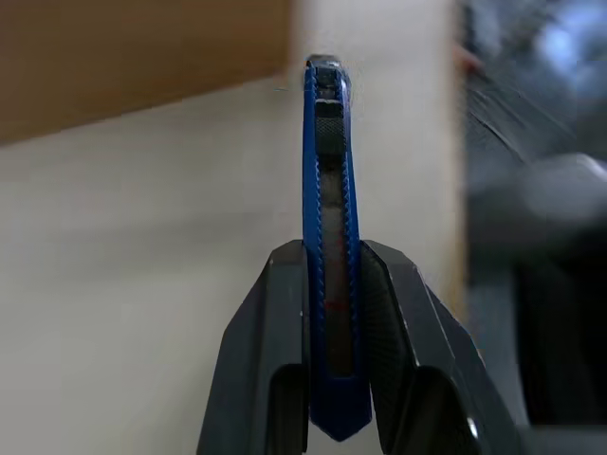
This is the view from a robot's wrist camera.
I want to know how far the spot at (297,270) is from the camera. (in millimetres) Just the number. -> 73
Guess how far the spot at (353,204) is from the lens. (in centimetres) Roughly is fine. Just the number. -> 10
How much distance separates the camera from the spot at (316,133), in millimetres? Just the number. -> 109
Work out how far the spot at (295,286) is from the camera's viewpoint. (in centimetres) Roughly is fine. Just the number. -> 7
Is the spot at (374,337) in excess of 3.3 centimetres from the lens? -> Yes
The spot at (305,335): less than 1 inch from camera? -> No
